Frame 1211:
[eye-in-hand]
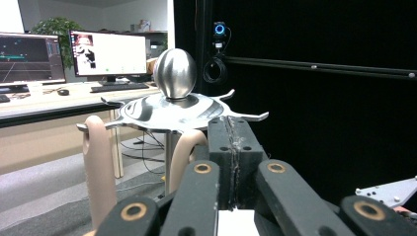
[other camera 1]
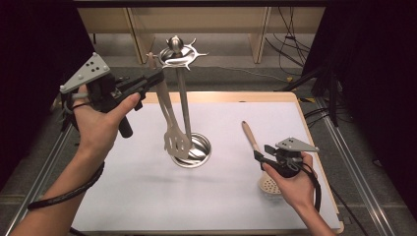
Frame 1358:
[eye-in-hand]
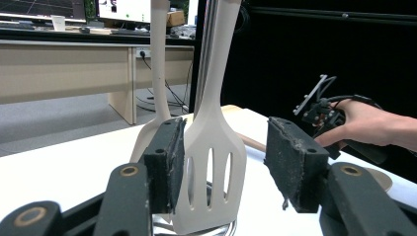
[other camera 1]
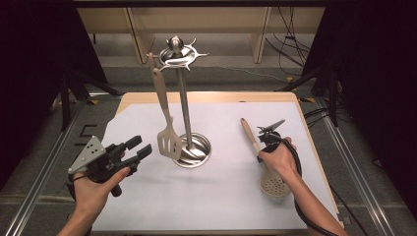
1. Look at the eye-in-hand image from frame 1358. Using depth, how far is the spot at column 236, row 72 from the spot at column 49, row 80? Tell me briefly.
Around 1.18 m, point to point.
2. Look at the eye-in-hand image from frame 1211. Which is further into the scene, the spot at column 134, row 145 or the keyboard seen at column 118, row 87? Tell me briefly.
It's the spot at column 134, row 145.
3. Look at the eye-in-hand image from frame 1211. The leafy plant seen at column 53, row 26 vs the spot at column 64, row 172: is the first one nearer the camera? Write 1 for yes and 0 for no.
0
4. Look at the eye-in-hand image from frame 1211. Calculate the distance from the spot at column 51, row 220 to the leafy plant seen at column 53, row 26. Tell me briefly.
I get 2.84 m.
